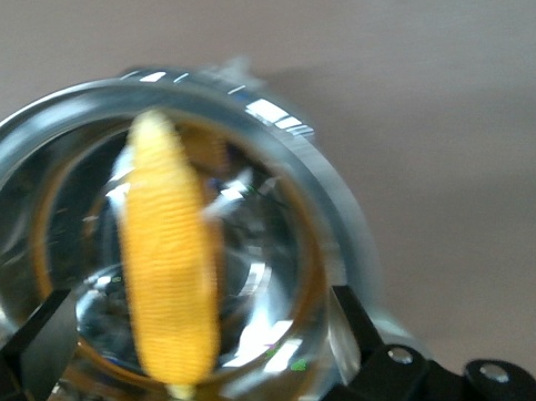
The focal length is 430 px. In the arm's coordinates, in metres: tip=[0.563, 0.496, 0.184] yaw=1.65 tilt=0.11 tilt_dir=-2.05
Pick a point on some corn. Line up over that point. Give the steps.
Corn: at (167, 258)
Going straight down, the gripper lands at: (219, 254)
Gap right in the picture ≈ -0.022 m
Gap up in the picture ≈ 0.004 m
Picture right, in the arm's axes = (cos(yaw), sin(yaw)) = (cos(1.65), sin(1.65)) = (-0.079, 0.997)
Picture up, in the arm's axes = (-sin(yaw), cos(yaw)) = (-0.997, -0.079)
Move = gap right * picture right + gap up * picture up = -0.022 * (-0.079, 0.997) + 0.004 * (-0.997, -0.079) = (-0.002, -0.022) m
Goal = tip + move = (0.563, 0.496) + (-0.002, -0.022) = (0.561, 0.474) m
Distance to move = sqrt((-0.002)^2 + (-0.022)^2) = 0.022 m
Lined up to begin with (within 0.02 m)? 0.022 >= 0.02, so no
